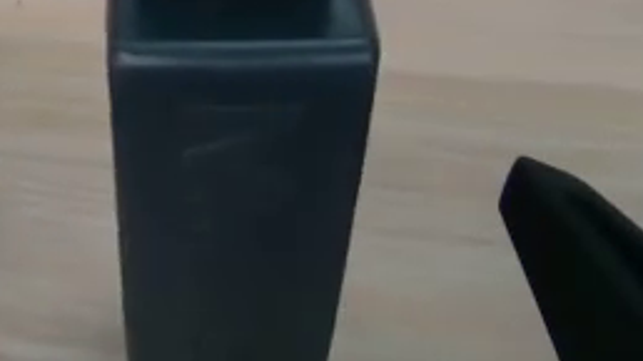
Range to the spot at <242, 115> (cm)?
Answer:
Around 9.6 centimetres.
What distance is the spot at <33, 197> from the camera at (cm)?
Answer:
Around 23.0 centimetres.
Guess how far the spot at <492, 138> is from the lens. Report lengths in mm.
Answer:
Around 272 millimetres.
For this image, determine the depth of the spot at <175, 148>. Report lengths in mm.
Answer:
Around 98 millimetres.
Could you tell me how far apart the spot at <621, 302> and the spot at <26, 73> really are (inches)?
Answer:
Around 9.2 inches.
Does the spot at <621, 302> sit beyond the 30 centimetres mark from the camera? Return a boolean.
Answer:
False
